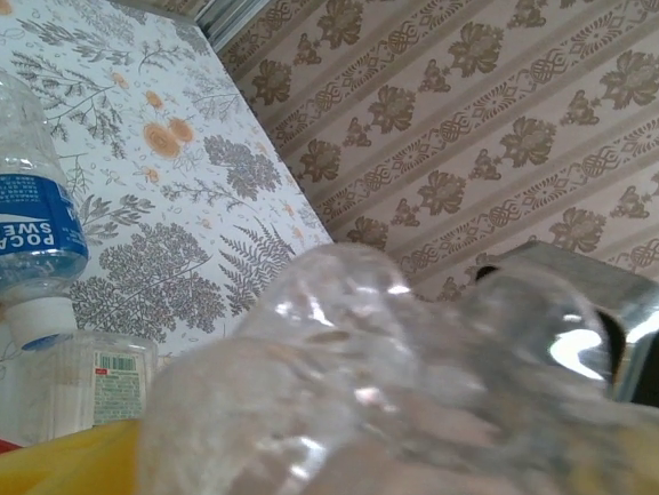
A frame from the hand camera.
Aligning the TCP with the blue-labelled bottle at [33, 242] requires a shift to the left.
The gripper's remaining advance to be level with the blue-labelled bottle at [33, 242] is 14.6cm.
